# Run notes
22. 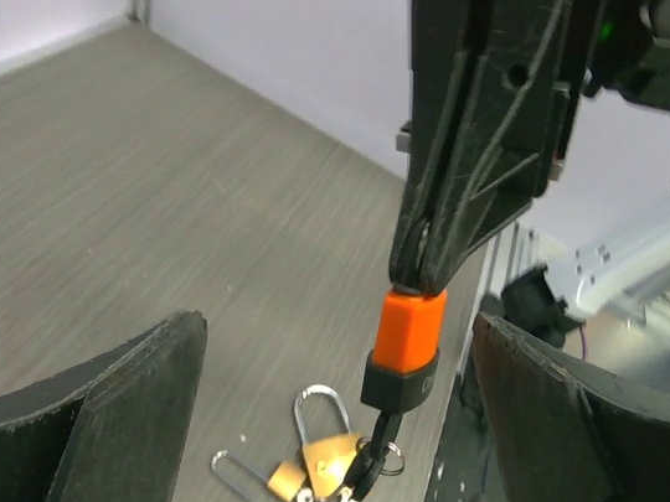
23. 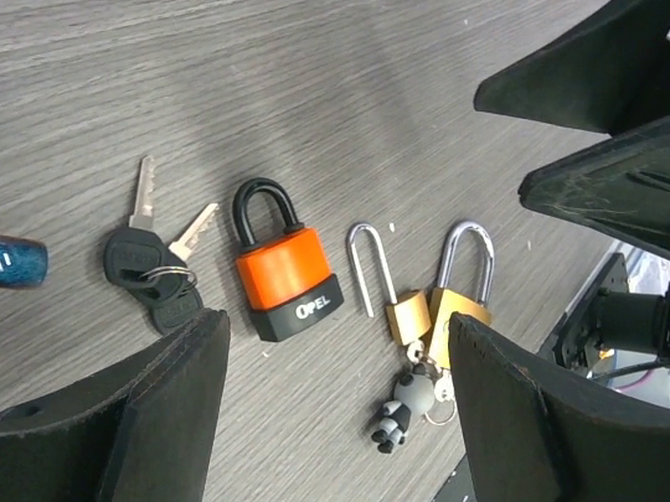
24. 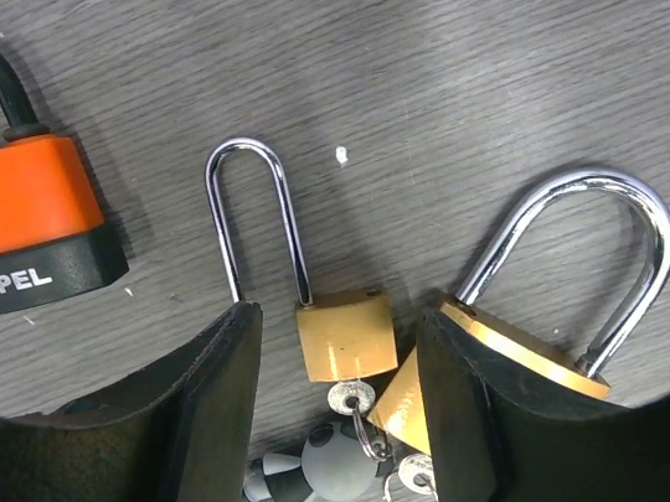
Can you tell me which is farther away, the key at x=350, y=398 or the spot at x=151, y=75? The key at x=350, y=398
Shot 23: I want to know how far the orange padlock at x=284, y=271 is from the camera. 8.7 inches
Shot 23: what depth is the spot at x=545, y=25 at 17.5 inches
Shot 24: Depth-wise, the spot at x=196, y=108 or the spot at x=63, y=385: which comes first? The spot at x=196, y=108
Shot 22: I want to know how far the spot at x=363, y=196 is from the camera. 29.8 inches
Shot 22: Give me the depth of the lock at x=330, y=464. 18.0 inches
